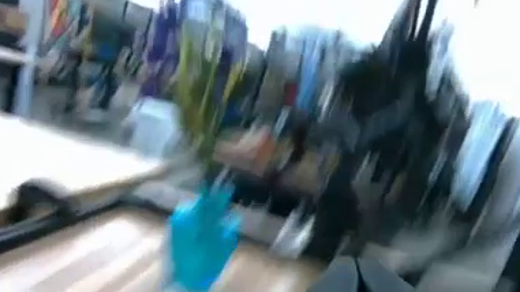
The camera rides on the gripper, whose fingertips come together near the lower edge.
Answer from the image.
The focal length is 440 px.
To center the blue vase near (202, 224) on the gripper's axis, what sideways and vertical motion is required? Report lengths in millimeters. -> 152 left, 150 down
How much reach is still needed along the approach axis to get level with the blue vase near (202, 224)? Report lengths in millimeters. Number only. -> 393
